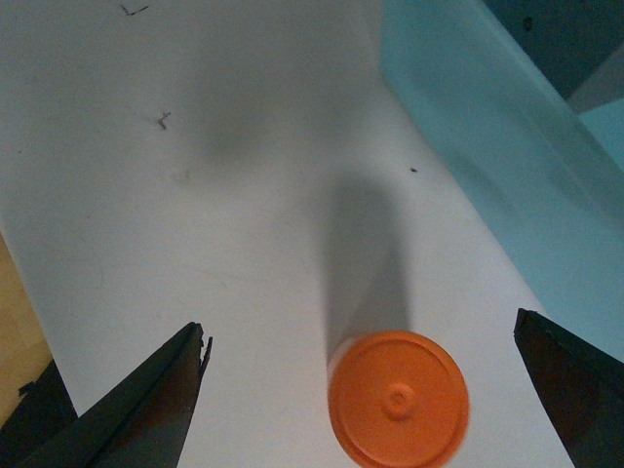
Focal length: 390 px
* **pixel column 297, row 186 or pixel column 535, row 126 in front:** Pixel column 535, row 126.
* **pixel column 406, row 159 or pixel column 263, row 408 in front:** Pixel column 263, row 408.
* **pixel column 70, row 370 camera depth:** 195 mm.
* **point-to-point distance pixel column 267, row 191–pixel column 263, row 408:** 113 mm.
* **depth reading for pixel column 92, row 280:** 204 mm.
